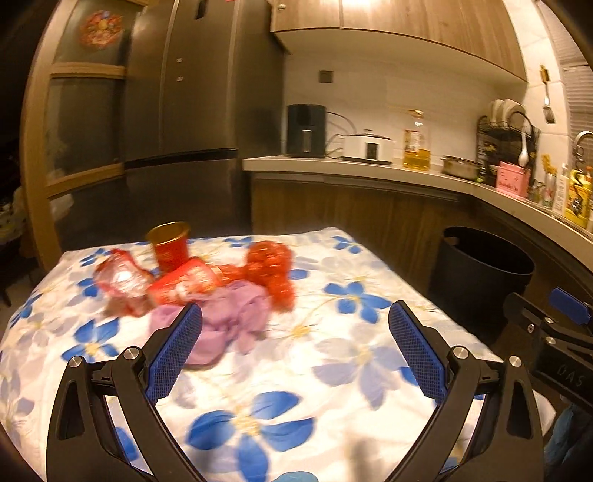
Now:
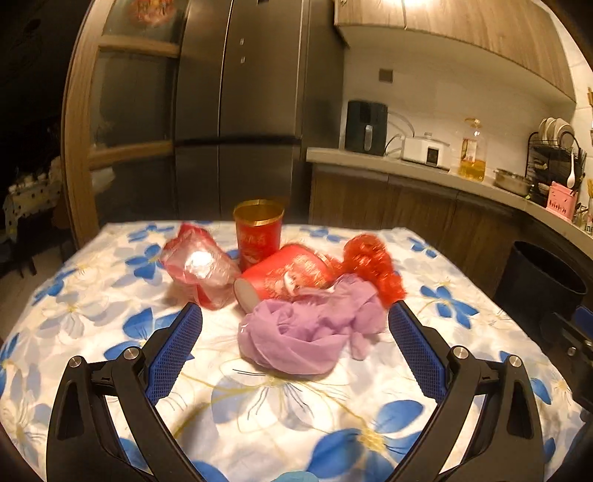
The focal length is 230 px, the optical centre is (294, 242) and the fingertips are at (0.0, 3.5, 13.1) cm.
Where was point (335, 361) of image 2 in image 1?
[219, 354]
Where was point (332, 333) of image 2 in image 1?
[211, 330]
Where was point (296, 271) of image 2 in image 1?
[189, 281]
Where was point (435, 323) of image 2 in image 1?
[330, 320]
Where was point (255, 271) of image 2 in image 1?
[159, 283]
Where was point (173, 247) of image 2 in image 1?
[102, 269]
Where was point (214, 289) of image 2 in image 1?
[135, 300]
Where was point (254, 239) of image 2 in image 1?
[162, 256]
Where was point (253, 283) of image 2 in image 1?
[153, 293]
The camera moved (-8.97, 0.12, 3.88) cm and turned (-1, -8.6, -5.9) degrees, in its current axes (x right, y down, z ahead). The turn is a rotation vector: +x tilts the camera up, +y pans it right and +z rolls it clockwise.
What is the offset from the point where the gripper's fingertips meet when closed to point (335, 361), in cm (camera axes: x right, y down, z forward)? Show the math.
Same point in image 1: (219, 354)
Lens distortion: too large to triangulate
Estimated depth: about 16.5 cm
Right of the camera: about 3.3 cm
Down from the camera: about 9.6 cm
From the fingertips = (right, down, depth) - fingertips = (3.3, 9.6, 16.5) - (0.0, 3.5, 13.1) = (3.3, 6.1, 3.4) cm
Between the fingers? no
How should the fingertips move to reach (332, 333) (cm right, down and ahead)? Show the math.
Same point in image 1: (211, 330)
Lens distortion: too large to triangulate
Estimated depth: about 17.6 cm
Right of the camera: about 3.1 cm
Down from the camera: about 7.5 cm
From the fingertips = (right, down, depth) - fingertips = (3.1, 7.5, 17.6) - (0.0, 3.5, 13.1) = (3.1, 4.0, 4.5) cm
Between the fingers? no
